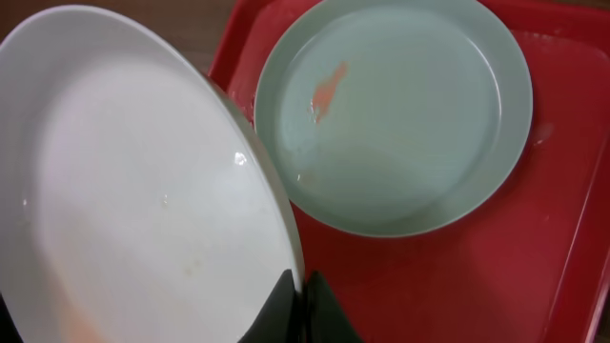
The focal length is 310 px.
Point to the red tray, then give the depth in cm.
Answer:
[457,286], 20.2 cm

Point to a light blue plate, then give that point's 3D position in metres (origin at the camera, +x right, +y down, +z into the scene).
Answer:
(400, 114), at (0.072, -0.041, 0.226)

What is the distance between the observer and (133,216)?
0.124 meters

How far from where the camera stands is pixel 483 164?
202 millimetres

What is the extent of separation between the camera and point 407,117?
0.225 meters

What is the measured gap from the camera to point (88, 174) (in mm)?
132

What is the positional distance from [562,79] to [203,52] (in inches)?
11.01

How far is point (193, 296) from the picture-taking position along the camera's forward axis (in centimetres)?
11.6

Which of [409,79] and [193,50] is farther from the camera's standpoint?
[193,50]

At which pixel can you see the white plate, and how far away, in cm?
(124, 191), 12.5 cm

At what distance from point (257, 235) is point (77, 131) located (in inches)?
3.70

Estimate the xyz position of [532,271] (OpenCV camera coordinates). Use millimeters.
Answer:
(146, 64, 194)

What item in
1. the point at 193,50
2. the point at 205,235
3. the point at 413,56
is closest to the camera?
the point at 205,235

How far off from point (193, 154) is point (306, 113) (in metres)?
0.147

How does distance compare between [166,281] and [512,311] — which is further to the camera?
[512,311]

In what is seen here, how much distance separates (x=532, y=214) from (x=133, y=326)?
0.234m

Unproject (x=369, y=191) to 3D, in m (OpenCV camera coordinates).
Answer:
(0.048, 0.016, 0.223)

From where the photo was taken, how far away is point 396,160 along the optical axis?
0.222 m

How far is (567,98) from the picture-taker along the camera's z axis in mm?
204

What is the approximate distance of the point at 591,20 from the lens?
0.198 metres
